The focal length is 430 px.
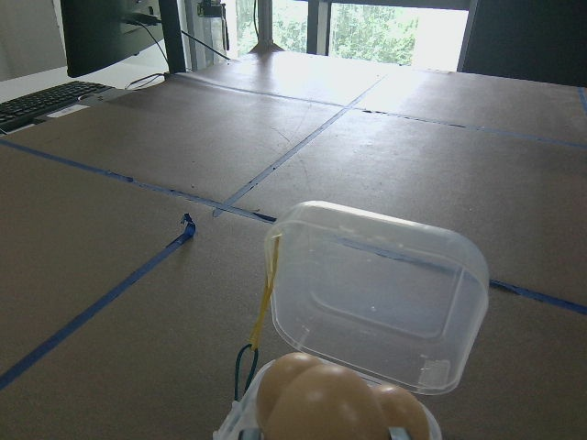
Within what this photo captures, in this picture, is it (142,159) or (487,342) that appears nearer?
(487,342)

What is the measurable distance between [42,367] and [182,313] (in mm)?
98

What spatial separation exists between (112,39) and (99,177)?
18.62 inches

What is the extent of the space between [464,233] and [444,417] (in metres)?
0.218

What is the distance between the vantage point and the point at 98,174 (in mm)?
534

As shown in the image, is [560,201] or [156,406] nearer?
[156,406]

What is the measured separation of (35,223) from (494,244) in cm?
46.3

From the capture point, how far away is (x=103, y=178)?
0.527m

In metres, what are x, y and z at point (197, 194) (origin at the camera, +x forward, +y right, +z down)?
(0.493, -0.111, -0.032)

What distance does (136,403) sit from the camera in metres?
0.264

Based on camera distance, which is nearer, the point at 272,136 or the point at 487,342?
the point at 487,342

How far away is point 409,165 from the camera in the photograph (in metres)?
0.572

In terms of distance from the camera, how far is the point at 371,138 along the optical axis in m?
0.653

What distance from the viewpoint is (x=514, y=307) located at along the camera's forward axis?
13.51 inches

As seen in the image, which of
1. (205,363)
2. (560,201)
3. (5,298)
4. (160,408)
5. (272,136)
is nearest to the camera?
(160,408)

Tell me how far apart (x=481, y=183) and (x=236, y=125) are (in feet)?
1.259

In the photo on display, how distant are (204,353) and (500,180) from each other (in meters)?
0.428

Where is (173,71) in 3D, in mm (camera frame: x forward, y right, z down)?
(1014, -285, -358)

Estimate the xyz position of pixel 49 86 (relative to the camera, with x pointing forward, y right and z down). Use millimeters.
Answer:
(1145, -659, -366)

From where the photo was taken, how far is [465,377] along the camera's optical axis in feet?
0.934

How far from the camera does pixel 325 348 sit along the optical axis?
0.297 meters

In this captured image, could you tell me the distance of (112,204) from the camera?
47.0cm

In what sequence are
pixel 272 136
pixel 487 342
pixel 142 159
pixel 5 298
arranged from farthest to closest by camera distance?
1. pixel 272 136
2. pixel 142 159
3. pixel 5 298
4. pixel 487 342
